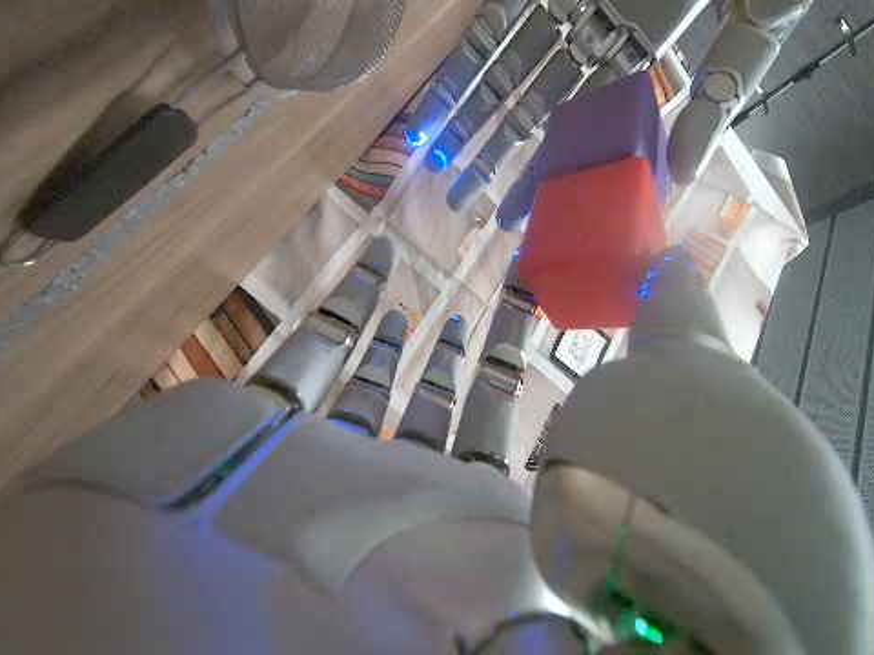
- Would a 3 centimetres slot accommodate the red block widthwise? Reply YES or NO.
- NO.
- Camera distance of the red block, in centimeters? Roughly is fine. Write numbers in words.
- Thirteen centimetres.
